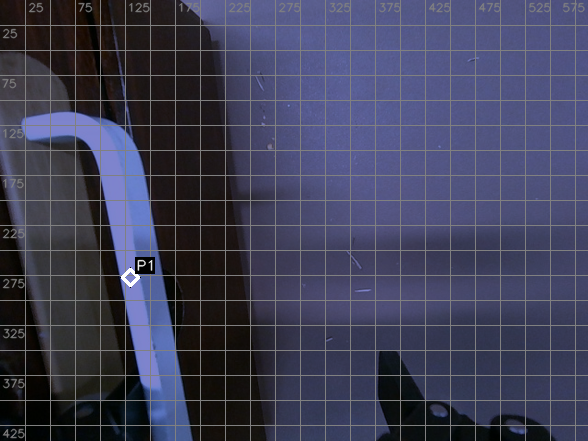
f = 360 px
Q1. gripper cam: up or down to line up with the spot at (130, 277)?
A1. up

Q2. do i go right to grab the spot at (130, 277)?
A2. no

